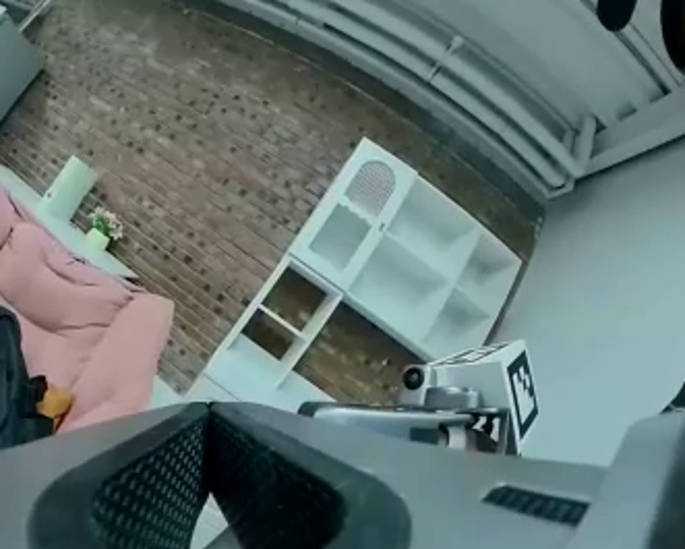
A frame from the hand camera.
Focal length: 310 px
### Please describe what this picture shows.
The picture shows a tilted view past dark gripper parts of a room with a brick-patterned wall, a white shelving cabinet, a pink sofa and a small potted plant with flowers.

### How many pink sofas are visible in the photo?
One.

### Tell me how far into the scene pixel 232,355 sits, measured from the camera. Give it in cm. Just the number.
124.2

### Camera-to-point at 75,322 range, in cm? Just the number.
57.2

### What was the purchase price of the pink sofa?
The photo cannot show that.

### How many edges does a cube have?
Twelve edges.

